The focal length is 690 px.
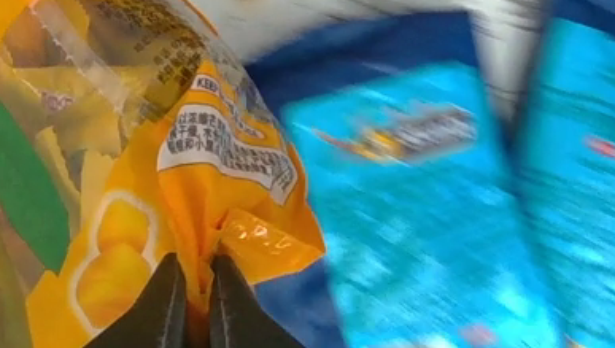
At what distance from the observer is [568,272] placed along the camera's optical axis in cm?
27.4

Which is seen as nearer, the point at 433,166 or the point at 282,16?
the point at 433,166

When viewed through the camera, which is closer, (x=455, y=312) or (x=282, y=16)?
(x=455, y=312)

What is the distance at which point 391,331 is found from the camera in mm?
265

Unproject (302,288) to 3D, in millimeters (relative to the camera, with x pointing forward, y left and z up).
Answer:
(262, 3, -43)

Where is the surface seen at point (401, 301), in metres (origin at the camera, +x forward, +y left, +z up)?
(0.263, -0.034, -0.048)

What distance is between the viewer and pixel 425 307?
263mm

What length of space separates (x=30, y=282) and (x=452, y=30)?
0.190 meters

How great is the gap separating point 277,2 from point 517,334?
166mm

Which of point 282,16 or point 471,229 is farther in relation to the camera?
point 282,16

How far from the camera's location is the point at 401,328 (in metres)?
0.265

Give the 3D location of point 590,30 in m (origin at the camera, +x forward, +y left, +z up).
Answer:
(0.283, -0.109, 0.056)

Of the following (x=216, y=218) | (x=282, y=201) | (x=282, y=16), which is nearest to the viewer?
(x=216, y=218)

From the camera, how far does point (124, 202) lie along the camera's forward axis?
0.137 m

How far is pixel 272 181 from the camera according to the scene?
15.3cm

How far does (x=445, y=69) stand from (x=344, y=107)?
0.041 meters

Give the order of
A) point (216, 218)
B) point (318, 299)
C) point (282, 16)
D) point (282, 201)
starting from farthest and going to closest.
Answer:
point (282, 16) → point (318, 299) → point (282, 201) → point (216, 218)

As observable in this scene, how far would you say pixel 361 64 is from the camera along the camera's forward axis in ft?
0.883

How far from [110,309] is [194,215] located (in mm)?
28

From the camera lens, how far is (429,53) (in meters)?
0.270

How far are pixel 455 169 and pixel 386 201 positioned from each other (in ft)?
0.094

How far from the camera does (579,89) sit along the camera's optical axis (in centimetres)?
27.9

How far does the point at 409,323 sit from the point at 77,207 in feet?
0.516
